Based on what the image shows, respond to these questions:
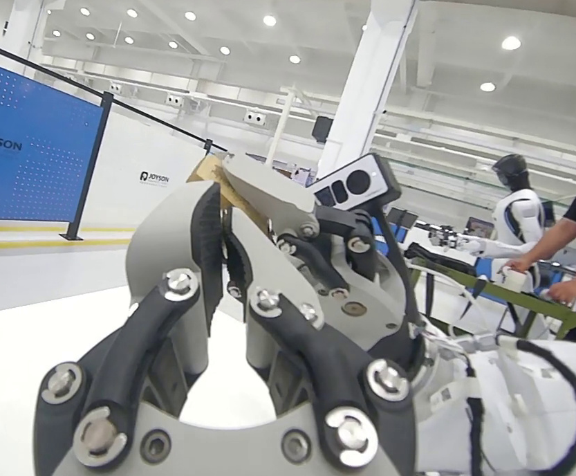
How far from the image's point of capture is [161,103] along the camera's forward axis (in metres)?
6.626

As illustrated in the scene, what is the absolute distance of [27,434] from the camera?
0.914 ft

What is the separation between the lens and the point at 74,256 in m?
2.056

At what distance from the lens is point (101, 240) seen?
251.6 cm

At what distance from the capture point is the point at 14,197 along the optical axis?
6.115 feet

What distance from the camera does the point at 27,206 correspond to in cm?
196.8

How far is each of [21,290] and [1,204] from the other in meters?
0.761

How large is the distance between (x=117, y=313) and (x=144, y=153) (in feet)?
8.660

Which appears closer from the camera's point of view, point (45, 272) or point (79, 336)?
point (79, 336)

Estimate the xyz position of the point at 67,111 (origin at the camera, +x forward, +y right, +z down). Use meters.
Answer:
(1.992, -1.494, -0.857)

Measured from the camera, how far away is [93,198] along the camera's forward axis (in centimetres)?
247.2

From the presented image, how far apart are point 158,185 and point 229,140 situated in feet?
13.178

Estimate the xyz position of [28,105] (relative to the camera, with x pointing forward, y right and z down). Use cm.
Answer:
(174.8, -158.8, -81.2)

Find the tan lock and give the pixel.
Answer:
(207, 171)

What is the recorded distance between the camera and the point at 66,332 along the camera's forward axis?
43.4 cm

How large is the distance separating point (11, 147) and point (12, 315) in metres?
1.973
